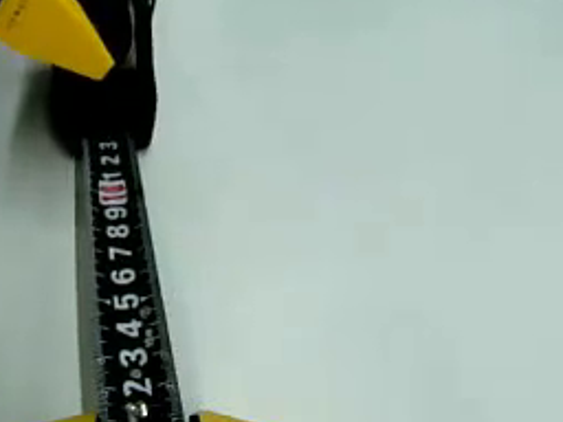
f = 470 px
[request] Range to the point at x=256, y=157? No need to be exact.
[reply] ~23 centimetres
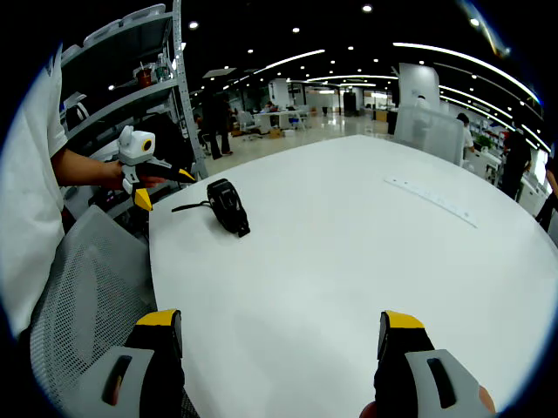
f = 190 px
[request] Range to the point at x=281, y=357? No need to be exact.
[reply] ~15 centimetres
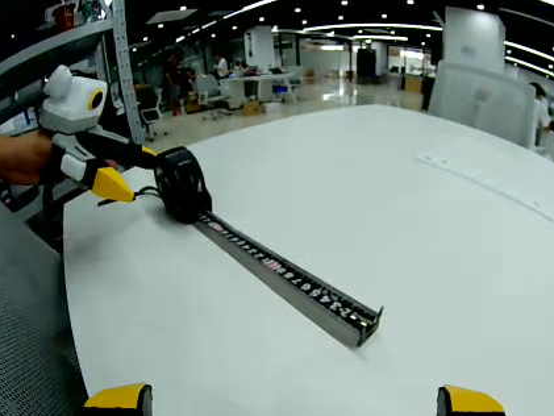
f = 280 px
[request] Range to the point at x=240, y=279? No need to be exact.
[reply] ~23 centimetres
